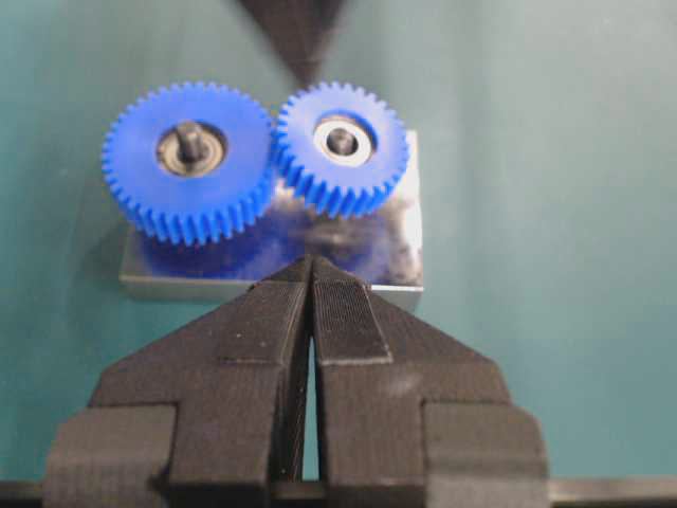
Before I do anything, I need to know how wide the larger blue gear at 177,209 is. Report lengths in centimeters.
About 6.7 centimeters.
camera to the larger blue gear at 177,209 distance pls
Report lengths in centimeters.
25.8 centimeters.
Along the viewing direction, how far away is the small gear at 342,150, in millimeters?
270 millimeters.
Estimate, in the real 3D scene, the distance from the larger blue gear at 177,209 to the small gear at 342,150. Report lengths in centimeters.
approx 6.9 centimeters
